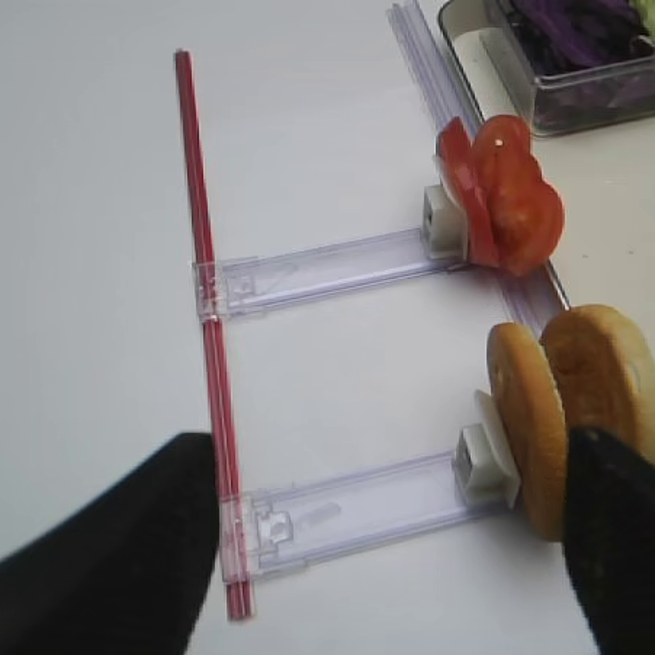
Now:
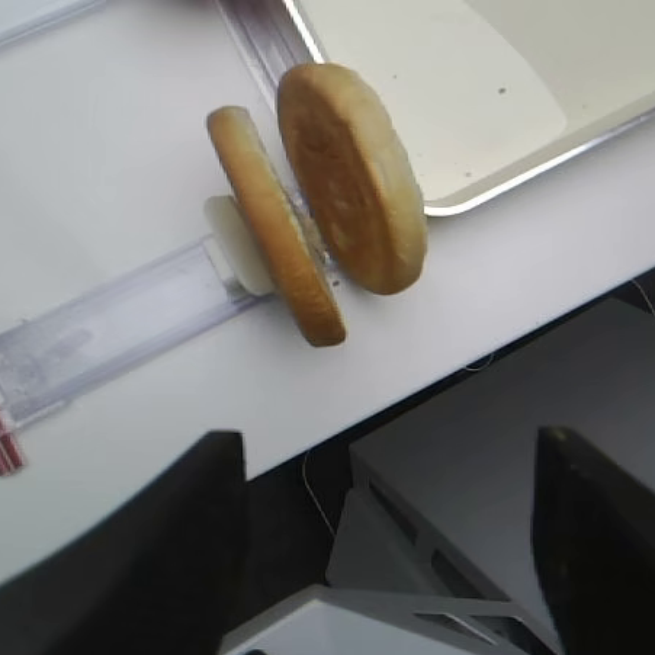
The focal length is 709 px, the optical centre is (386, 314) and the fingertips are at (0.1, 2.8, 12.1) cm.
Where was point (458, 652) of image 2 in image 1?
out of view
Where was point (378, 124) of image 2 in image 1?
[635, 339]
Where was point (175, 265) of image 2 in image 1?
[424, 466]
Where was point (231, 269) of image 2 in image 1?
[488, 451]
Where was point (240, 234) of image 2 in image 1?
[496, 426]
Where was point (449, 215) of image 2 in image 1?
out of view
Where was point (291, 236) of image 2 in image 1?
[553, 403]
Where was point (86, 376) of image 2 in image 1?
[326, 547]
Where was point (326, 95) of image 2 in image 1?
[592, 318]
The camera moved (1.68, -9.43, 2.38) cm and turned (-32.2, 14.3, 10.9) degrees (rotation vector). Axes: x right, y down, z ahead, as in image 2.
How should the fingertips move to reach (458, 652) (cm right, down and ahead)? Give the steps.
Match in image 1: out of view, so can't triangulate
Depth ≈ 28.6 cm
Right of the camera = (x − centre x) × depth / focal length = (458 − 386) × 28.6 / 709 = 2.9 cm
Down from the camera = (y − centre y) × depth / focal length = (652 − 314) × 28.6 / 709 = 13.6 cm
From the fingertips = (right, down, depth) − fingertips = (2.9, 13.6, 28.6) − (0.1, 2.8, 12.1) = (2.8, 10.8, 16.5) cm
Between the fingers? no
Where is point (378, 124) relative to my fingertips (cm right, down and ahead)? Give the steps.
Match in image 1: (635, 339)
Lens distortion: small
With the camera's turn undone = (635, 339) rotated by (32.2, -14.3, -10.9) degrees = (429, -125)
Disparity in y = -125 − 124 = -249 px
Pixels from centre = -125 − 314 = -439 px
Depth = (focal length × move down − pixels from centre × move ahead) / disparity = (709 × (-9.43) − (-439) × 2.38) / (-249) = (-6685.87 − (-1044.82)) / (-249) = -5641.05 / (-249) = 22.7 cm
Right of the camera = (x − centre x) × depth / focal length = (378 − 386) × 22.7 / 709 = -0.3 cm
Down from the camera = (y − centre y) × depth / focal length = (124 − 314) × 22.7 / 709 = -6.1 cm
From the fingertips = (right, down, depth) − fingertips = (-0.3, -6.1, 22.7) − (0.1, 2.8, 12.1) = (-0.4, -8.9, 10.6) cm
Between the fingers? no
